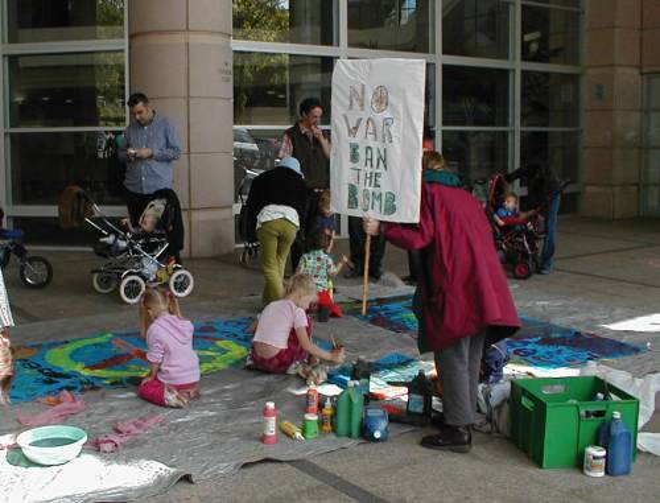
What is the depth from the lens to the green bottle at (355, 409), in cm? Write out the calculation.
Edges: (356, 381), (356, 438)
True span parallel to the image plane ≈ 33.6 cm
Apparent span = 438 − 381 = 57 px
Focal length ≈ 930 px
Depth = focal length × true span ÷ apparent span = 930 × 33.6 ÷ 57 = 548.2 cm
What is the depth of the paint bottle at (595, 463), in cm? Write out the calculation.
Edges: (594, 445), (594, 477)
True span parallel to the image plane ≈ 17.2 cm
Apparent span = 477 − 445 = 32 px
Depth = focal length × true span ÷ apparent span = 930 × 17.2 ÷ 32 = 499.9 cm
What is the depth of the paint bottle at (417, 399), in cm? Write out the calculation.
Edges: (421, 370), (419, 421)
True span parallel to the image plane ≈ 31.4 cm
Apparent span = √((421 − 419)² + (421 − 370)²) = 51 px
Depth = focal length × true span ÷ apparent span = 930 × 31.4 ÷ 51 = 572.6 cm
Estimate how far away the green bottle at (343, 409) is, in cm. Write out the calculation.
Edges: (349, 381), (346, 436)
True span parallel to the image plane ≈ 32.6 cm
Apparent span = √((349 − 346)² + (436 − 381)²) = 55 px
Depth = focal length × true span ÷ apparent span = 930 × 32.6 ÷ 55 = 551.2 cm
